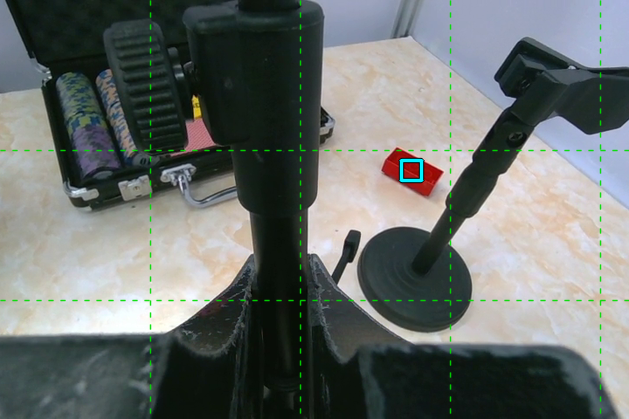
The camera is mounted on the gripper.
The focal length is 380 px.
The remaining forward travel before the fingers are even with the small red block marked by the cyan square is 24 cm.
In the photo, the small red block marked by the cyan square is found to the right of the gripper.
